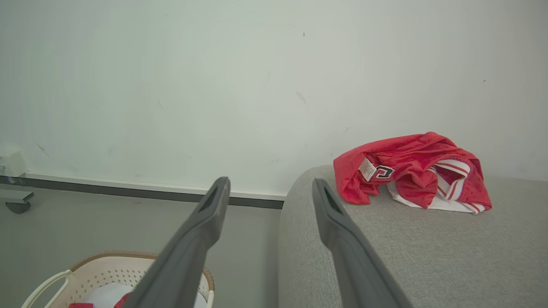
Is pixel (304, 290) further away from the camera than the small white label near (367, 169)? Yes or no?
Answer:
No.
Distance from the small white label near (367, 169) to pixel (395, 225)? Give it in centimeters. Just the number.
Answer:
8.9
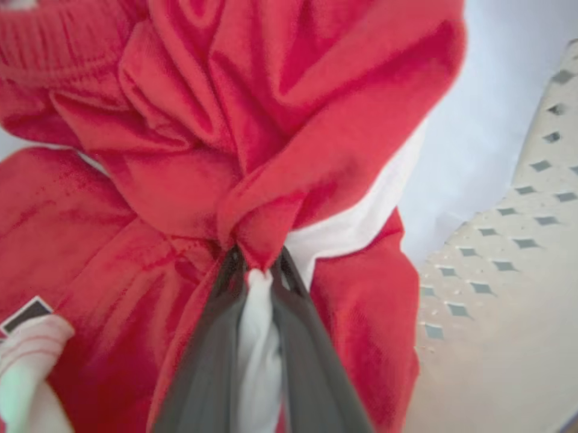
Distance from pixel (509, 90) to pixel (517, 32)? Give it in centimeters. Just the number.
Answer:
4.2
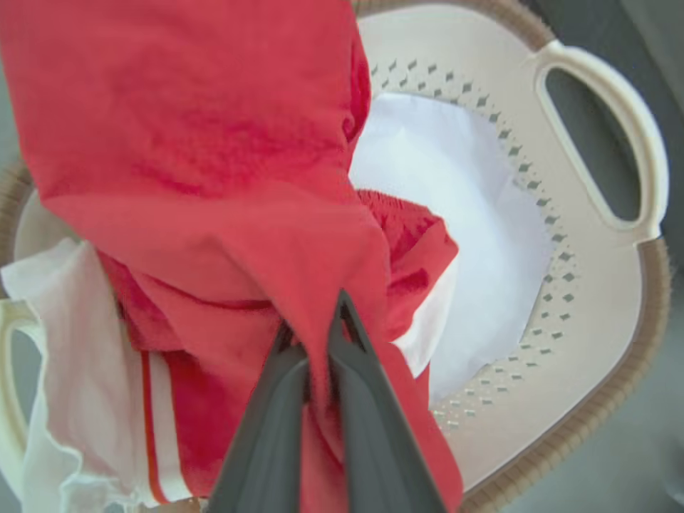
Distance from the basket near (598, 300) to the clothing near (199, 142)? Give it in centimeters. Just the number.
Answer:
23.7
